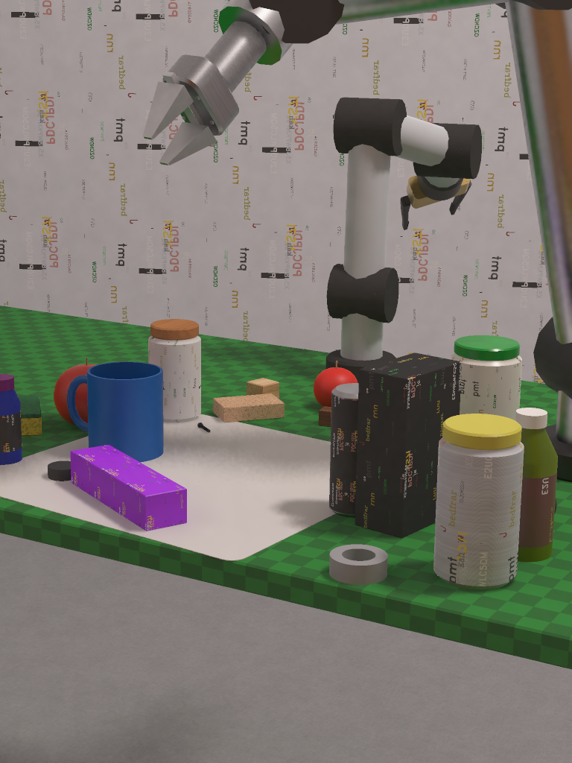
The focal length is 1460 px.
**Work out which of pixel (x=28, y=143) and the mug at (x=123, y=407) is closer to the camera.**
The mug at (x=123, y=407) is closer.

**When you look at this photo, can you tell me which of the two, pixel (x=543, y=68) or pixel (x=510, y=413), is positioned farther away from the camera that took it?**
My answer is pixel (x=510, y=413).

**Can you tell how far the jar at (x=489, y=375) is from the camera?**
Approximately 1.79 meters.

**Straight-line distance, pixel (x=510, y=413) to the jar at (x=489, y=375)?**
They're about 0.06 meters apart.

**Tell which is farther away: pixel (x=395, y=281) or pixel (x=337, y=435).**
Pixel (x=395, y=281) lies farther out.

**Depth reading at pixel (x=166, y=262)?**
Roughly 4.24 meters.

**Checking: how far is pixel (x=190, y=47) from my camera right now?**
The camera is 4.08 meters from pixel (x=190, y=47).

